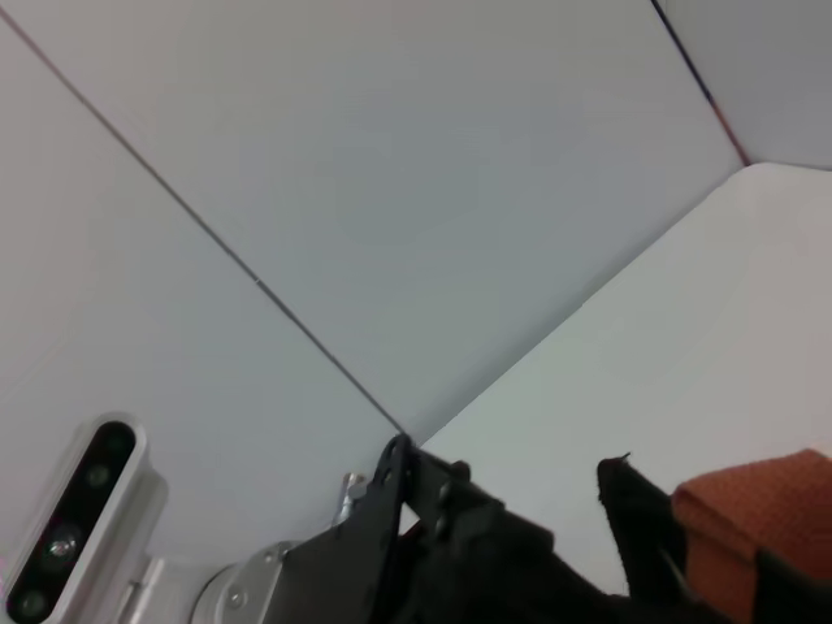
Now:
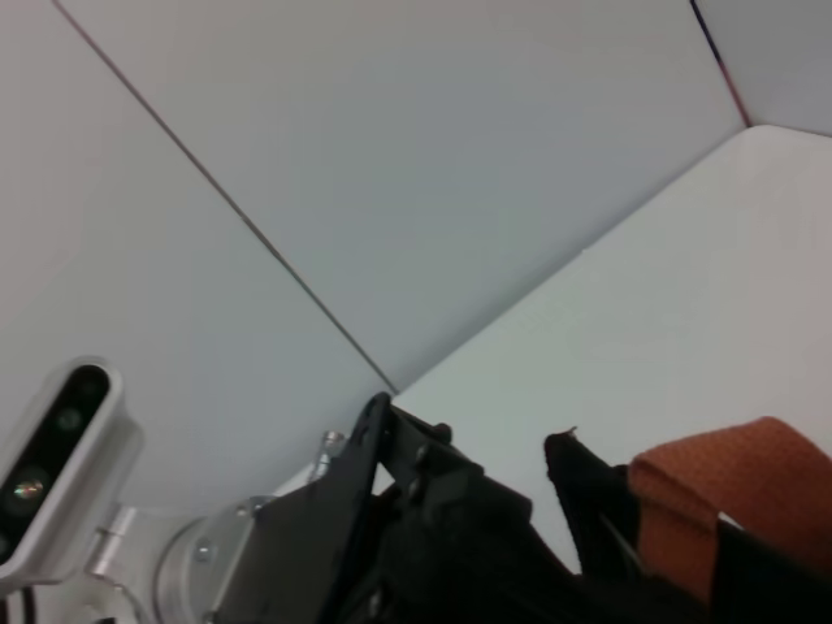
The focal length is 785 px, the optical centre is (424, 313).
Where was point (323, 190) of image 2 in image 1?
[335, 249]
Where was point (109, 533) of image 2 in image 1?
[141, 585]
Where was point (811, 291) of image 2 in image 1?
[820, 318]
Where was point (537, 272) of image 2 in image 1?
[550, 316]
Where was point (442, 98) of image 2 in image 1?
[445, 154]
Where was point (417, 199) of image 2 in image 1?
[427, 252]
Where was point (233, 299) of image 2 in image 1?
[253, 360]
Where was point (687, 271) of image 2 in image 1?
[696, 305]
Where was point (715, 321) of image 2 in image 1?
[728, 353]
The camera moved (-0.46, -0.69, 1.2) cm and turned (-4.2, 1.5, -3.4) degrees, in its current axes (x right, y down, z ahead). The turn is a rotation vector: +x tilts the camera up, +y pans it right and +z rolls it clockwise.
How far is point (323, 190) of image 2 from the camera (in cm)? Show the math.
In image 1: (335, 249)
Lens distortion: small
Corrected for the turn = (335, 249) rotated by (4.2, -1.5, 3.4) degrees = (319, 184)
Disparity in y = 184 − 190 = -6 px, too small to triangulate
Depth ≈ 63.2 cm
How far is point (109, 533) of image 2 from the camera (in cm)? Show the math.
In image 1: (141, 585)
Lens distortion: small
Corrected for the turn = (141, 585) rotated by (4.2, -1.5, 3.4) degrees = (110, 507)
Disparity in y = 507 − 533 = -26 px
Pixels from centre = 507 − 313 = 194 px
Depth = (focal length × move down − pixels from centre × move ahead) ÷ disparity = (785 × (-0.69) − 194 × 1.2) ÷ (-26) = (-541.65 − 232.8) ÷ (-26) = -774.45 ÷ (-26) = 29.8 cm
